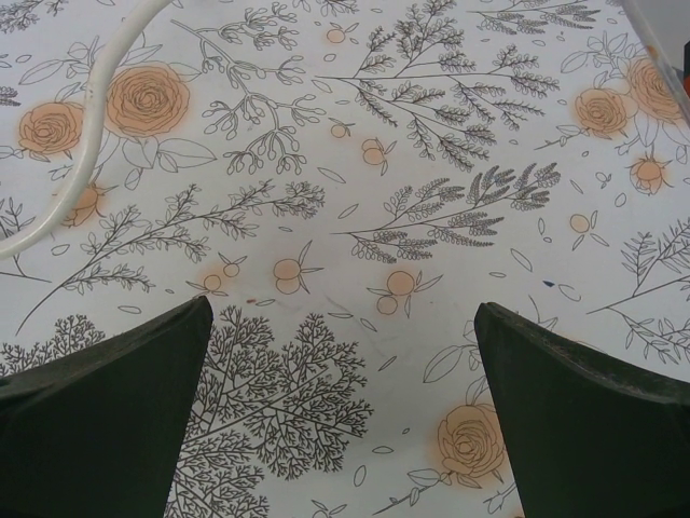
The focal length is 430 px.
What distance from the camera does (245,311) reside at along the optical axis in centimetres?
17.0

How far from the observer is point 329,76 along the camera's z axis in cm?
20.6

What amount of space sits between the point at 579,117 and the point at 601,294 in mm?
91

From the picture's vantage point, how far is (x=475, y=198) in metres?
0.194

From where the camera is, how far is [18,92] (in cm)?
18.9

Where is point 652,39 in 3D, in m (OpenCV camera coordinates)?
(0.169, -0.120, 0.232)

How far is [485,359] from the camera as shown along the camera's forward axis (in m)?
0.140

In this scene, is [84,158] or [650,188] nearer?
[84,158]

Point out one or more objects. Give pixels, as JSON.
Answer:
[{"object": "cable", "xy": [91, 119]}]

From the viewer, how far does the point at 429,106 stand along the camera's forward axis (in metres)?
0.206

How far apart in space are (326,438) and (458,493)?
54 millimetres

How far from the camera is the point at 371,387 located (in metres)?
0.166

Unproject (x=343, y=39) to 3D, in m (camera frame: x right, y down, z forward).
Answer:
(-0.002, -0.110, 0.213)

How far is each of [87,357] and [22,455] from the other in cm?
3.0

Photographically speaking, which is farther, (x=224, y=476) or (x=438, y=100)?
(x=438, y=100)

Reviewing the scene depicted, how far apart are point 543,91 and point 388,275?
0.129 meters

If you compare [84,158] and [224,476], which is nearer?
[224,476]

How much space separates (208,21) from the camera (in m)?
0.209
